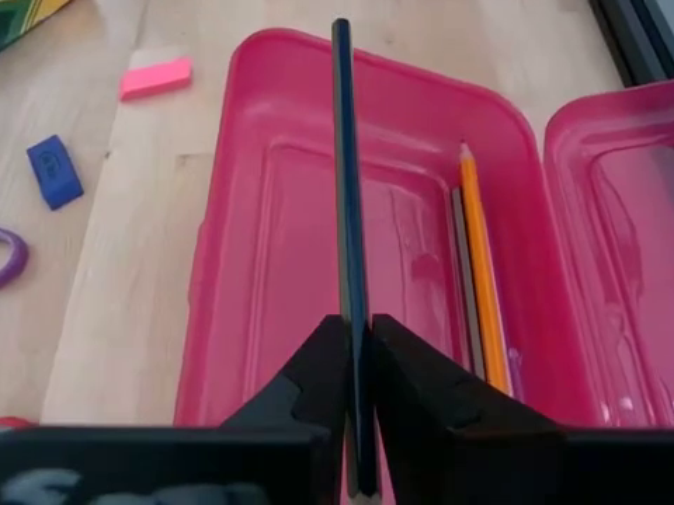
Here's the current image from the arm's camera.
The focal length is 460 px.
Operator: Relative to the camera, is the dark pencil at (x=343, y=183) farther off than the orange pencil at (x=482, y=267)? Return a boolean.
Robot: false
Operator: Relative to the camera, is the surface at (x=537, y=230) farther off than the surface at (x=143, y=279)? Return a boolean.
Robot: false
Operator: Relative to the camera, is the surface at (x=455, y=330) farther off than the surface at (x=139, y=27)? Return a boolean.
Robot: false
Operator: Relative to the camera, is the surface at (x=579, y=111) farther off than the surface at (x=594, y=268)? Return a boolean.
Robot: true
Operator: Taking 20 inches as the threshold, is the surface at (x=516, y=254) beyond it from the camera? Return a boolean.
Robot: false
Operator: How far is it from the orange pencil at (x=482, y=267) over to the dark pencil at (x=343, y=183)? (Unit: inches) Roughly is fine.
Robot: 4
